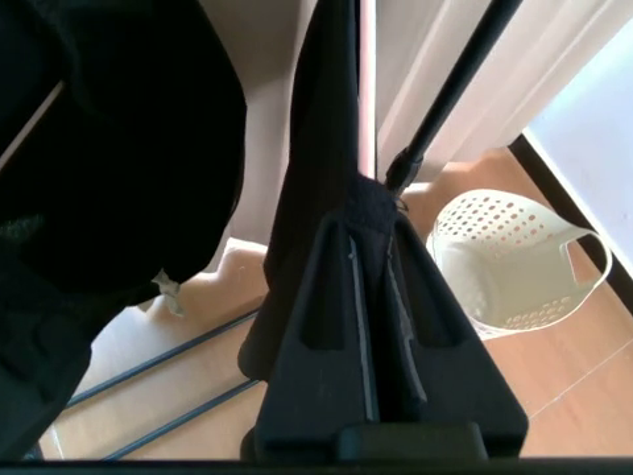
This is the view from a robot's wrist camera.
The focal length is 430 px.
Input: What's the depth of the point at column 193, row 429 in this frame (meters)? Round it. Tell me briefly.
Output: Approximately 1.1m.
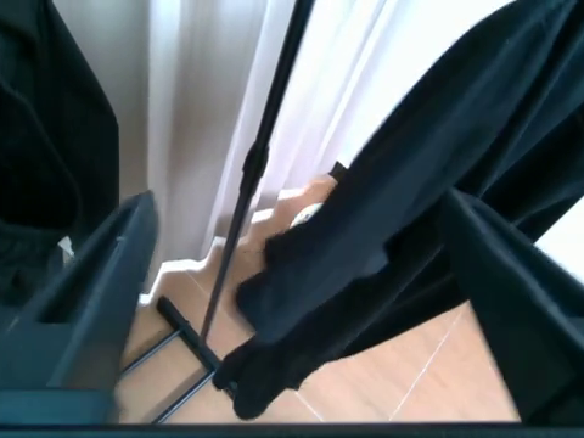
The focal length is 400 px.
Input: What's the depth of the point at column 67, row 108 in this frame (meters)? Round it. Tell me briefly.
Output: Approximately 0.4m.
